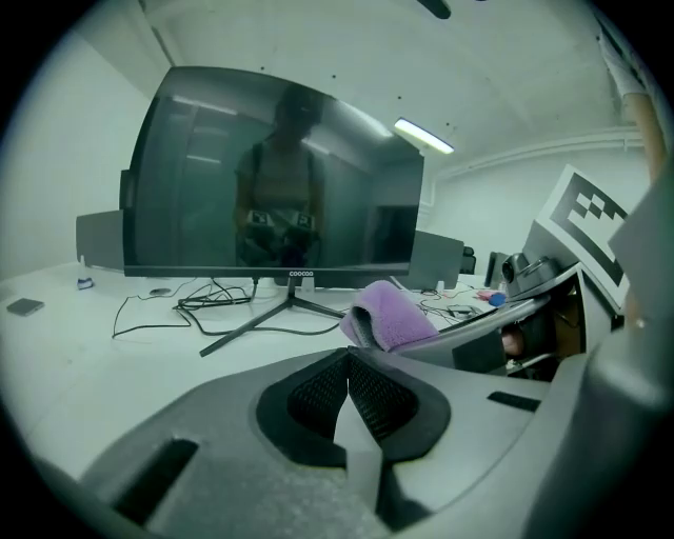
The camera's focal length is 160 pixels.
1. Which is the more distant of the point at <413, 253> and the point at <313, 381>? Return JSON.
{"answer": "point at <413, 253>"}
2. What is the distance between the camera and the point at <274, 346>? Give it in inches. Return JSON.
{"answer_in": 8.9}
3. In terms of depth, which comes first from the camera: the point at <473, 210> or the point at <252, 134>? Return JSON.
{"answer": "point at <252, 134>"}
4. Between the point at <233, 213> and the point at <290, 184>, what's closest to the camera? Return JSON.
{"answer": "point at <233, 213>"}
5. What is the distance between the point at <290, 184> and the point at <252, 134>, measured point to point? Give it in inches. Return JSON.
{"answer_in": 4.0}
